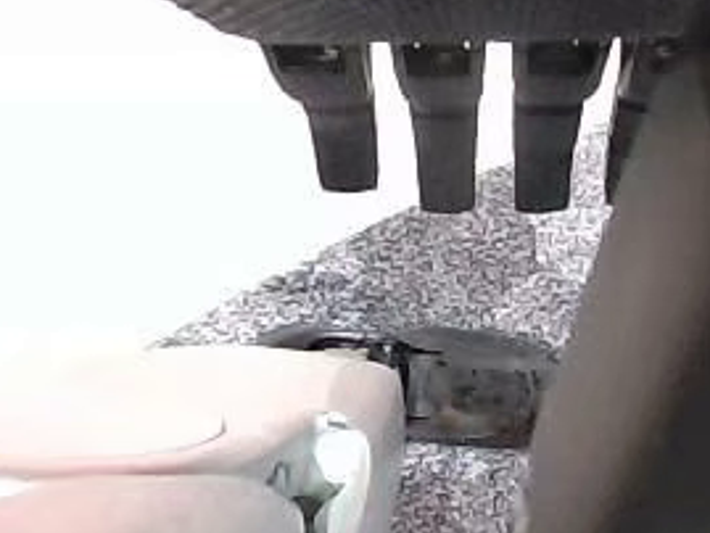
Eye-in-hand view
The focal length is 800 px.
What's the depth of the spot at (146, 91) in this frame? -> Roughly 53.2 cm
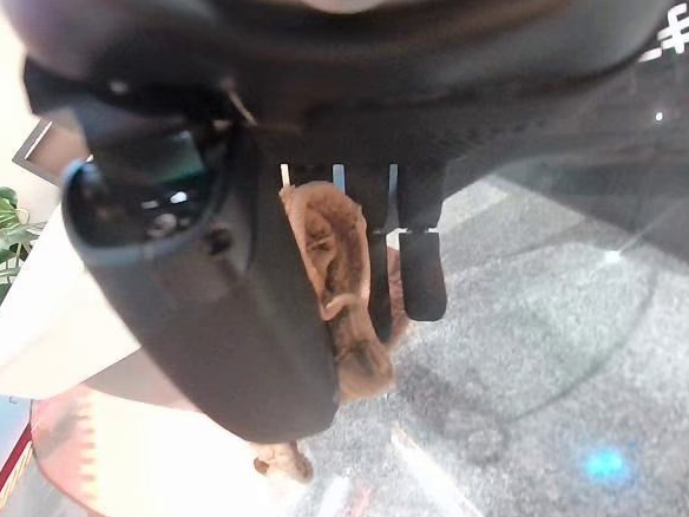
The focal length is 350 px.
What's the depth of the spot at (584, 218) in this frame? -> Roughly 48.9 cm
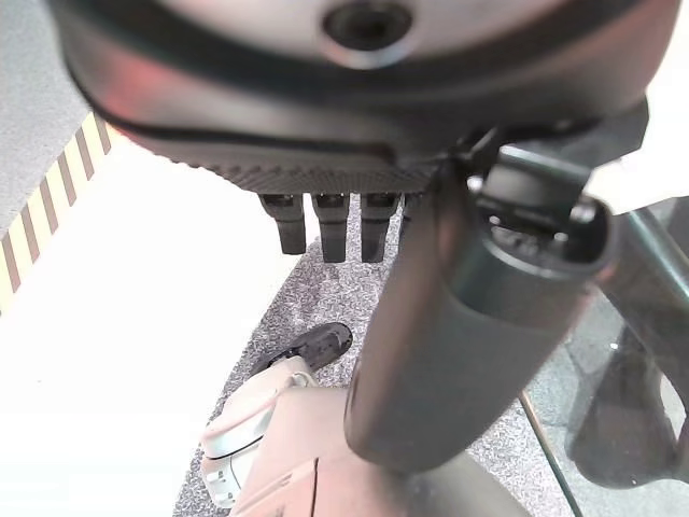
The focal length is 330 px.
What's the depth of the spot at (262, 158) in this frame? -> Roughly 6.8 cm
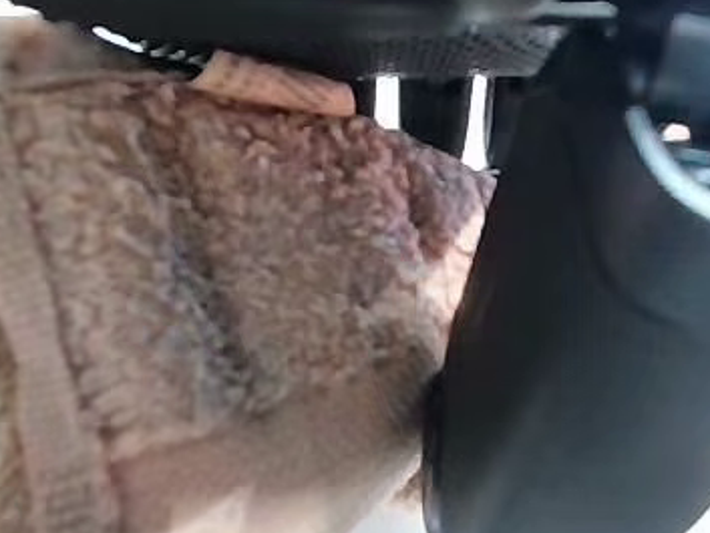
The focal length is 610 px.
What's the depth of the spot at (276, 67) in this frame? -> Roughly 7.2 cm
